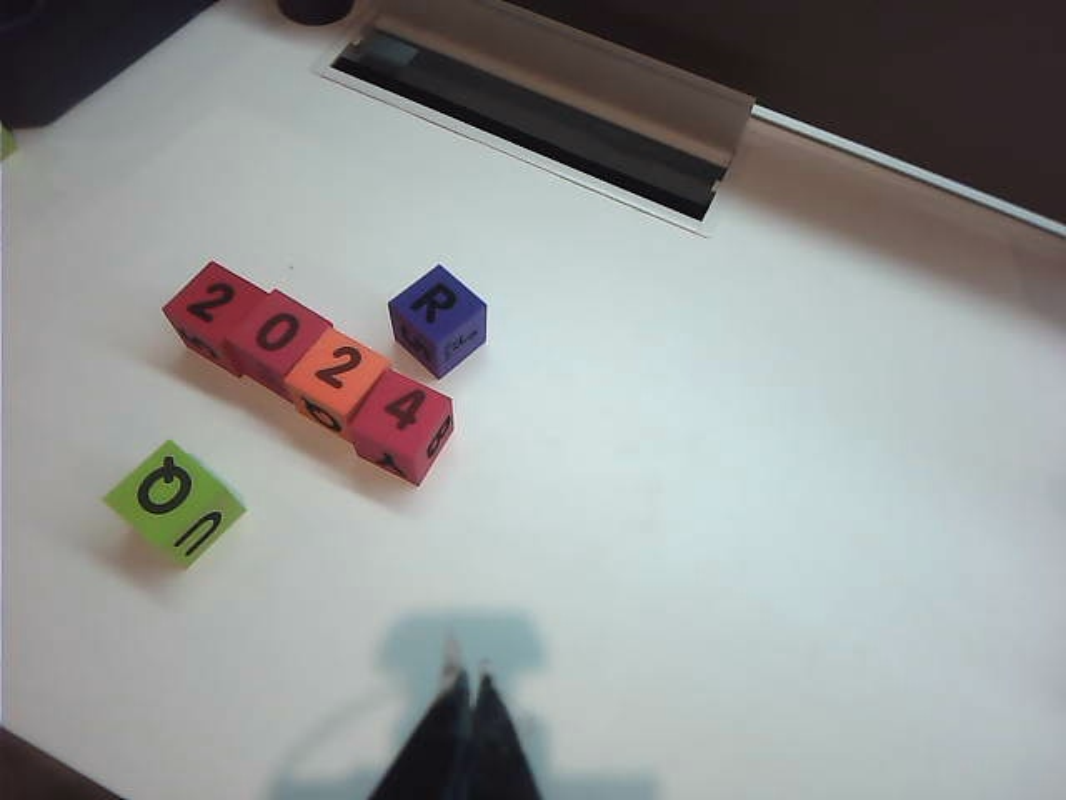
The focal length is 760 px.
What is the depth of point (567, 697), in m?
0.477
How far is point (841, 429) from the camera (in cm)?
58.0
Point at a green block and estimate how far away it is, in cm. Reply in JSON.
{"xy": [175, 502], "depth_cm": 46.1}
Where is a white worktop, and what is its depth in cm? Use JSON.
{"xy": [750, 419], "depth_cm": 57.7}
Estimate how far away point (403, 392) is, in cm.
50.8
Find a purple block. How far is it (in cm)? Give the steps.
Pixel: (437, 319)
Opposite edges: (410, 285), (468, 354)
Size in the image = √((468 - 410)² + (354 - 285)²) = 90 px
Actual size ≈ 6.6 cm
Depth = focal length · actual size / size in the image = 760 · 6.6 / 90 = 55.7 cm
